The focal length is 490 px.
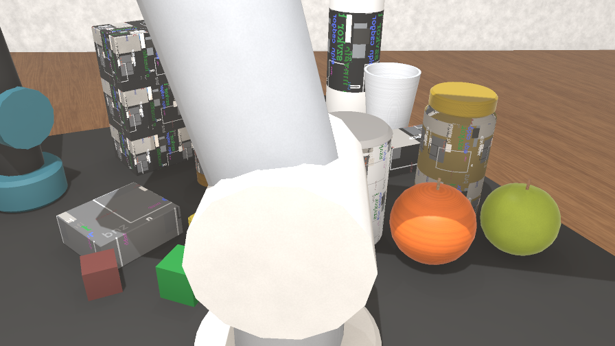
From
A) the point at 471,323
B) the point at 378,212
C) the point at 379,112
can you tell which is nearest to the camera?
the point at 471,323

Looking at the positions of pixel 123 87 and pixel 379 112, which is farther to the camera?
pixel 379 112

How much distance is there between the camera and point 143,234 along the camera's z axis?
428 mm

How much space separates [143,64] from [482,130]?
0.344 metres

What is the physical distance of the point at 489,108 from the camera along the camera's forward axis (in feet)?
1.403

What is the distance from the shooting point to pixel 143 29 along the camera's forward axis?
519 millimetres

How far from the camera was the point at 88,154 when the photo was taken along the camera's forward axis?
0.610 m

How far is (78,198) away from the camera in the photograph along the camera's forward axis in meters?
0.518

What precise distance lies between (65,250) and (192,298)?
5.73 inches

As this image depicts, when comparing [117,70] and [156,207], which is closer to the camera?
[156,207]

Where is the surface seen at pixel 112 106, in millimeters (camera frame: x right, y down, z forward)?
(-220, -75, 557)

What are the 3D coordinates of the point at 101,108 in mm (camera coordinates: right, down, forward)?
(-1103, -344, 2653)

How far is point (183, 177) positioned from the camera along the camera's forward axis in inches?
22.11

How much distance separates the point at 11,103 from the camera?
1.473ft

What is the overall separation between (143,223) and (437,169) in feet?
0.875

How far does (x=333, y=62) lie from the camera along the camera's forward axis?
2.297 ft

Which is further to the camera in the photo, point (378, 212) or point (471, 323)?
point (378, 212)

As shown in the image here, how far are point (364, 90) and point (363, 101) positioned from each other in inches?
0.66

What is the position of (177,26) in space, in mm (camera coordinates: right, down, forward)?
(-51, -57, 193)

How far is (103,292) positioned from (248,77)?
265 millimetres

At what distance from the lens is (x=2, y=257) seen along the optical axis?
43.0cm

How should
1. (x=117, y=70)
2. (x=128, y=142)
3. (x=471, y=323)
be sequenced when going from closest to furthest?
1. (x=471, y=323)
2. (x=117, y=70)
3. (x=128, y=142)

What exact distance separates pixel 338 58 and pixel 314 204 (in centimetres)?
51.3
